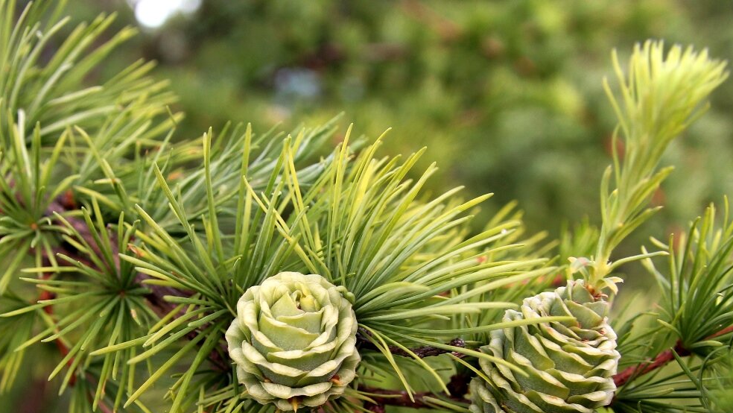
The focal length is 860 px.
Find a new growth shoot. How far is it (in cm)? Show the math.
Location: (646, 139)
Edge pixels: (591, 286), (678, 45)
Size in pixels = √((678 - 591)² + (286 - 45)²) = 256 px
Actual size ≈ 4.3 cm
Depth = focal length × actual size / size in pixels = 860 × 4.3 / 256 = 14.4 cm
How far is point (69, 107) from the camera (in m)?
0.18
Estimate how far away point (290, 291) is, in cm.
13.2
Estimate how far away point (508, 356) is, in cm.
13.5
